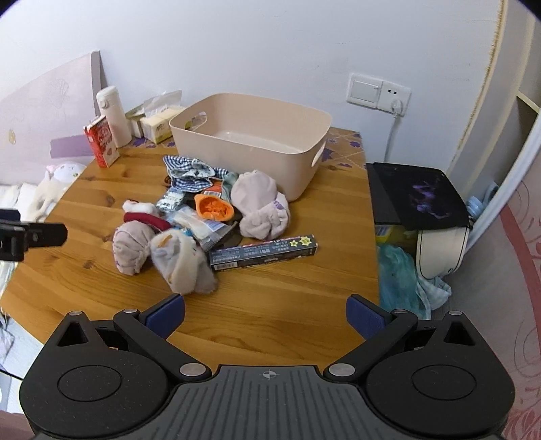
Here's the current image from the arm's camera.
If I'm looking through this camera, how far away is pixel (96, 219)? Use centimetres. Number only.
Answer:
44.5
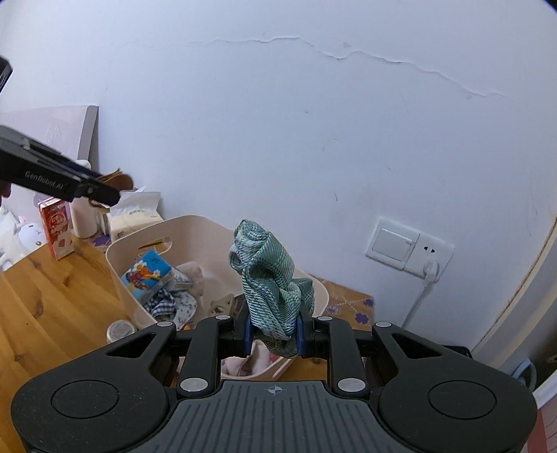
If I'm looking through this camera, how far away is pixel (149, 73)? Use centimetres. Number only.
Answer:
51.6
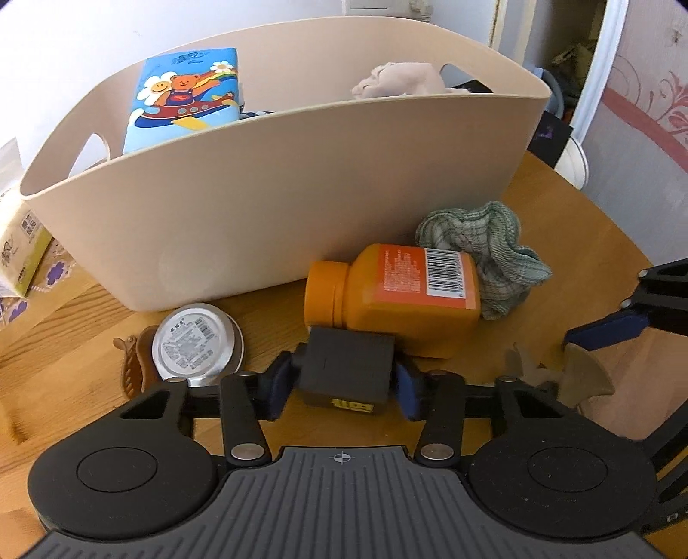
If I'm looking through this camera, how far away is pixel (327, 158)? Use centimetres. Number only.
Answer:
11.2
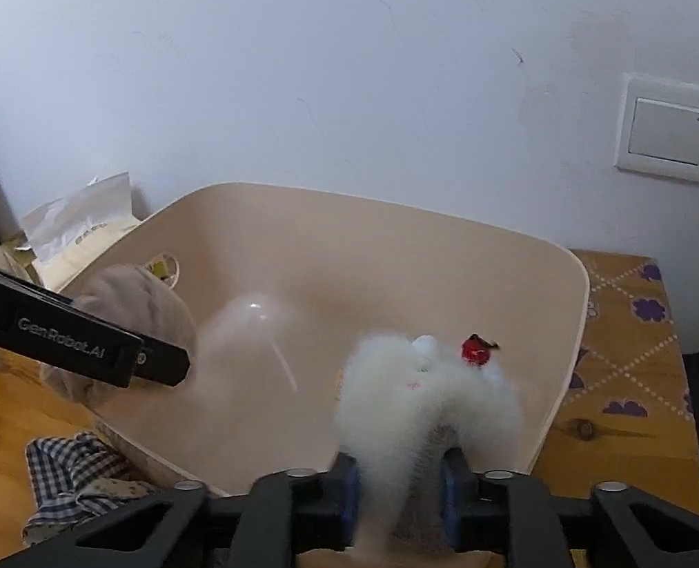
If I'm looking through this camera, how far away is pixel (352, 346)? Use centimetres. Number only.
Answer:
38.9
